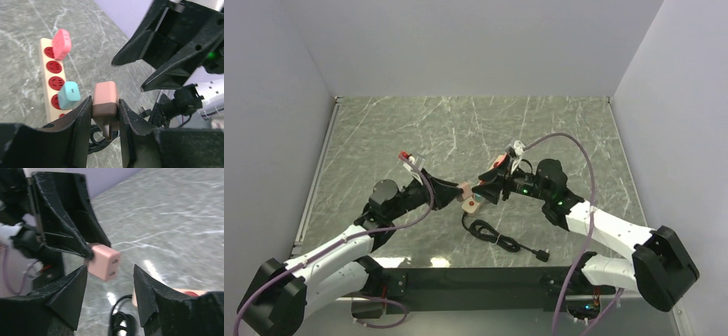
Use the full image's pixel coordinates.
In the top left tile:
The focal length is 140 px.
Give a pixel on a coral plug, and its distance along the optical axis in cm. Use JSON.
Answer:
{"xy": [62, 43], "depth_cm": 30.8}

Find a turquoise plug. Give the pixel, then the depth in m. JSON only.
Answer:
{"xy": [69, 95], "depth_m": 0.255}

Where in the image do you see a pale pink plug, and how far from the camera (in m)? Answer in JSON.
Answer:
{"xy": [105, 94], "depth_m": 0.144}

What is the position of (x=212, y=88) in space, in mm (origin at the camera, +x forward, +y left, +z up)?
(399, -298, -10)

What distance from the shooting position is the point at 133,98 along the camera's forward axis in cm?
47.6

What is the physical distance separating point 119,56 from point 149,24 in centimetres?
6.2

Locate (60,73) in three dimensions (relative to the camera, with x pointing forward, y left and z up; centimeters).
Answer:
(32.3, 12.2, 2.7)

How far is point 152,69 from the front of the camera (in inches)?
26.98

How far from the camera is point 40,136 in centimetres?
3.2

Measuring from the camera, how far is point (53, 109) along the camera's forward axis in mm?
271

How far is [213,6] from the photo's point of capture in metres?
0.171

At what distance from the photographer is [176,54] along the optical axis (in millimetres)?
160

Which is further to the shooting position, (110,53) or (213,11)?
(110,53)

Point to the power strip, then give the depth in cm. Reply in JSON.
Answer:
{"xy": [44, 80], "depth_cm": 30.3}

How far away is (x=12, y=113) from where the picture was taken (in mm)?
252

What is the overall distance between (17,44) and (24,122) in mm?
197

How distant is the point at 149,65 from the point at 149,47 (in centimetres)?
48.9

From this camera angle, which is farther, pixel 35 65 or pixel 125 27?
pixel 125 27

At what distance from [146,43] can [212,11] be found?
8.5 cm

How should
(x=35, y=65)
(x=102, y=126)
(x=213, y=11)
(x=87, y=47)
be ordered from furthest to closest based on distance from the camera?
(x=87, y=47) > (x=35, y=65) > (x=213, y=11) > (x=102, y=126)

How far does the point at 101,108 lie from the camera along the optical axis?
0.361 ft
